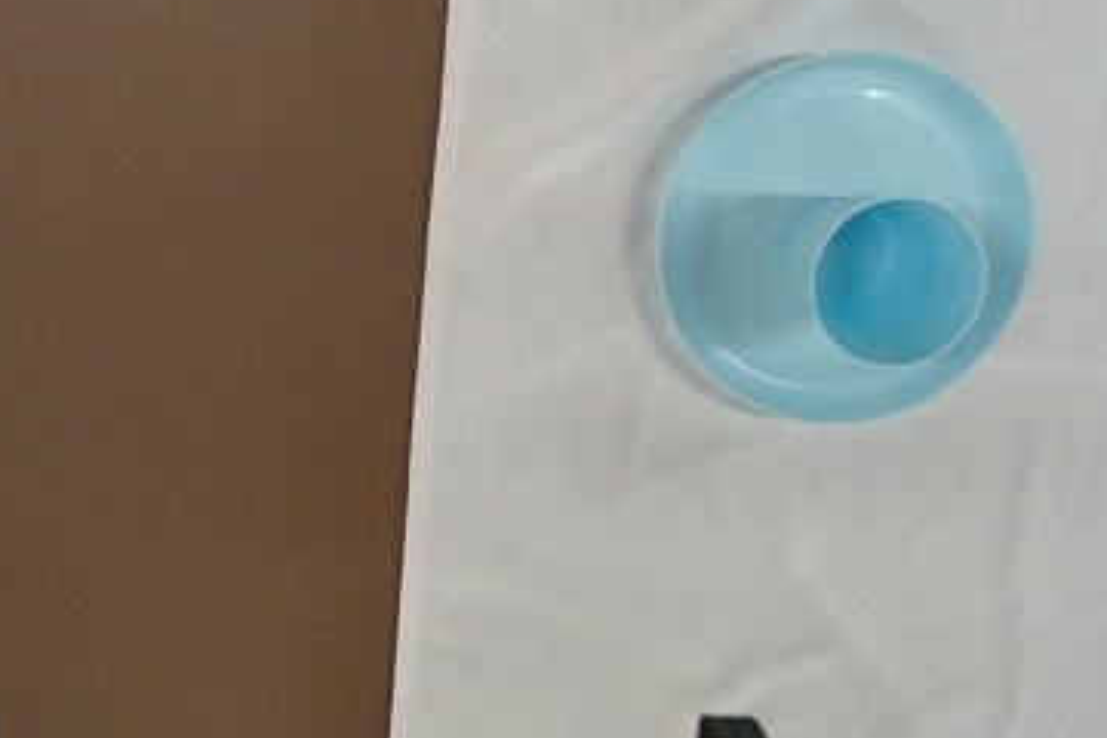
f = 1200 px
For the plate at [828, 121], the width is 18.6cm.
